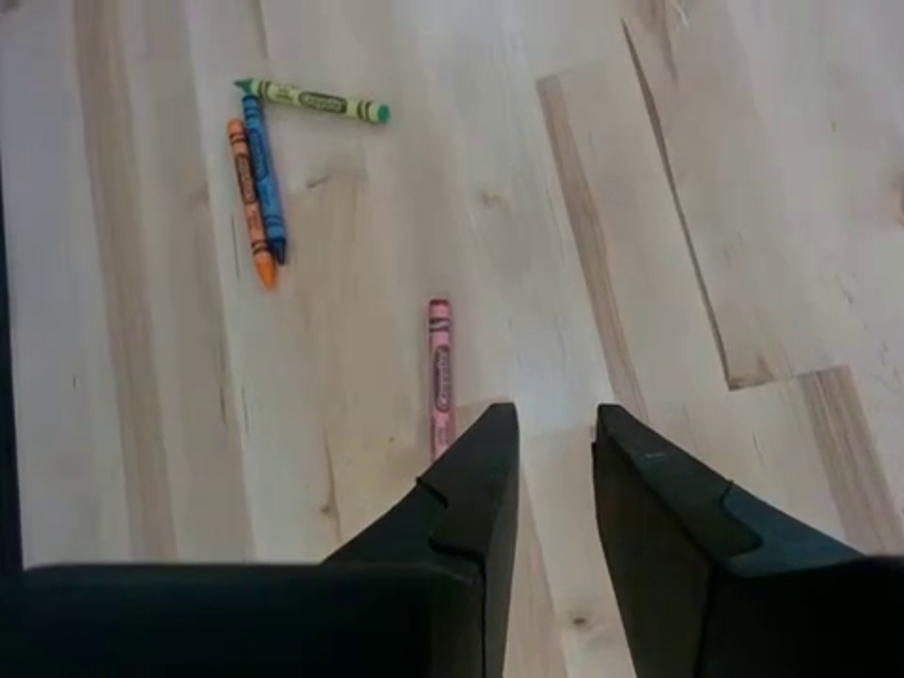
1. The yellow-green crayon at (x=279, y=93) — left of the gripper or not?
yes
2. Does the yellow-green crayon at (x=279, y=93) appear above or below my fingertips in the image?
above
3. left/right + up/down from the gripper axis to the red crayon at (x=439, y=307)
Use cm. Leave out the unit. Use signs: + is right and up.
[-4.1, -2.7]
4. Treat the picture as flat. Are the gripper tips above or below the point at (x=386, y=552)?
above
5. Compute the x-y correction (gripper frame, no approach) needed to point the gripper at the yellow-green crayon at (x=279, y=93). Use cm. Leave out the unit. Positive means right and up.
[-12.6, 6.2]
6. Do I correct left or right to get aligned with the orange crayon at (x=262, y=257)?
left
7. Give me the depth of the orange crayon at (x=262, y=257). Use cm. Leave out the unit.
29.5
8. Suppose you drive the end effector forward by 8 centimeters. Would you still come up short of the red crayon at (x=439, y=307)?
yes
